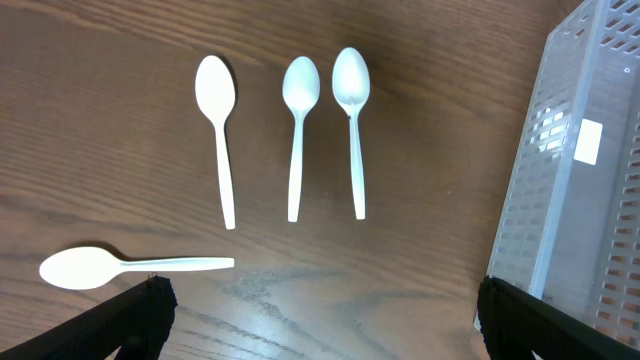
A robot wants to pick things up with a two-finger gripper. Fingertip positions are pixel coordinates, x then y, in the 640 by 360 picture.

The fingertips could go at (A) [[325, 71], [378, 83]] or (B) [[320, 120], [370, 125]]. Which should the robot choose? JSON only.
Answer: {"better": "A", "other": "slips"}

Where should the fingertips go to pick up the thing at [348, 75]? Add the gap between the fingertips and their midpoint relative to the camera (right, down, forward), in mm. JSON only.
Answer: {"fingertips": [[309, 72], [392, 94]], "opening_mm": 87, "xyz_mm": [29, -99, 329]}

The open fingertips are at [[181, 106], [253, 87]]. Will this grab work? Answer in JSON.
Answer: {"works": true}

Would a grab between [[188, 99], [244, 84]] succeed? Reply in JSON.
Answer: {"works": true}

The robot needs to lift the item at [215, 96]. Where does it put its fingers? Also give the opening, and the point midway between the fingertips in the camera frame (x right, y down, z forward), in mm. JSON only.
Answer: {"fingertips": [[188, 102], [246, 88]], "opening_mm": 59, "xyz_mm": [-105, -85, 325]}

